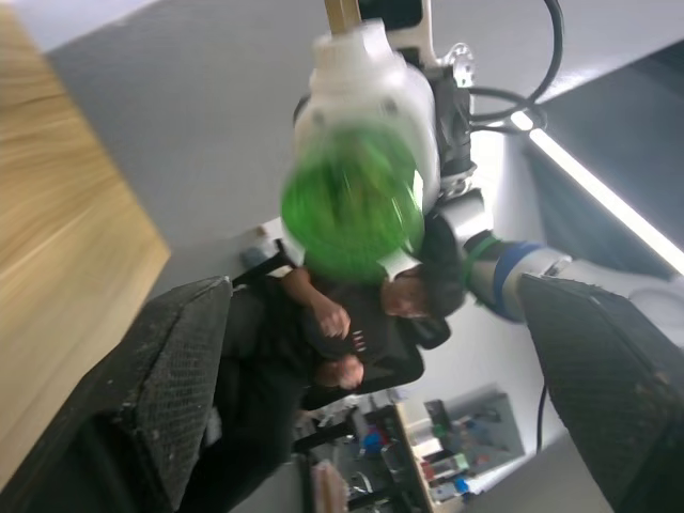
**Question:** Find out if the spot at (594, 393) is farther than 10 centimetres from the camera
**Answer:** No.

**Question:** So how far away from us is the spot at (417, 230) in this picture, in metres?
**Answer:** 0.143 metres.

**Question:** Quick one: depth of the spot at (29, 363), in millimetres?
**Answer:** 250 millimetres.

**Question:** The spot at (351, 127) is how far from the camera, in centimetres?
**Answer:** 14.3 centimetres.

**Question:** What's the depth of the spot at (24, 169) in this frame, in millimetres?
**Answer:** 320 millimetres.

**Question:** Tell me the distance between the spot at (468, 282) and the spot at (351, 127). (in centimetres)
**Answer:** 25.0 centimetres.

